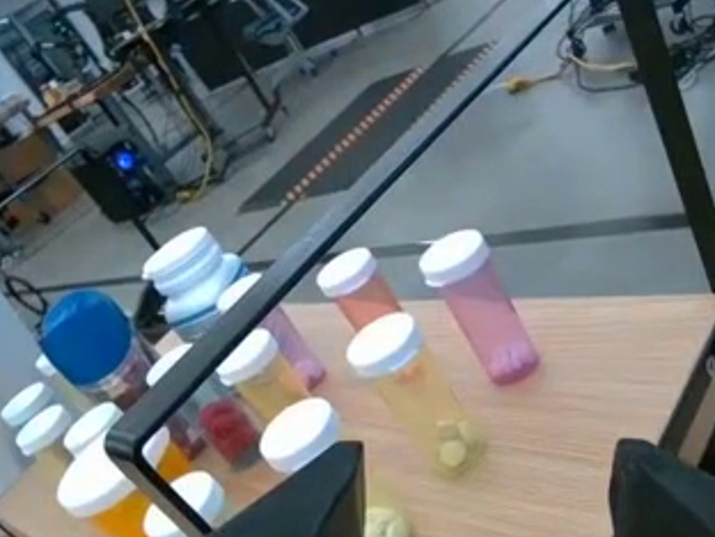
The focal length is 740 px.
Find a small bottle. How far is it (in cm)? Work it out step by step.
Location: (454, 262)
Edge pixels: (443, 237), (514, 378)
Size in pixels = sqrt((514 - 443)^2 + (378 - 237)^2) = 158 px
True size: about 6.3 cm
Depth = focal length * true size / size in pixels = 740 * 6.3 / 158 = 29.5 cm
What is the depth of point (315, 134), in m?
4.62
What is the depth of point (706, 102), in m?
2.50
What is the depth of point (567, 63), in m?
3.39
